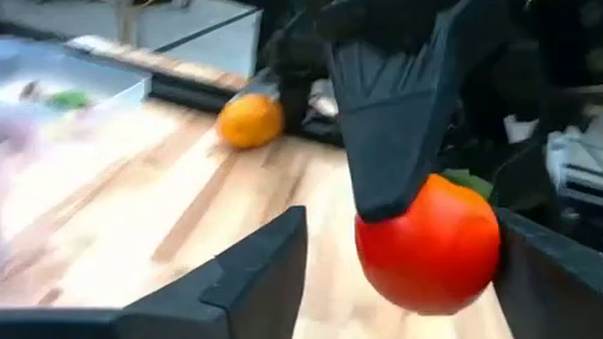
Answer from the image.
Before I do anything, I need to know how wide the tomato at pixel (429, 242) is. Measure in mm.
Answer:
33 millimetres
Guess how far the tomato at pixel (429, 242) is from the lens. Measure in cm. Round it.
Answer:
9 centimetres
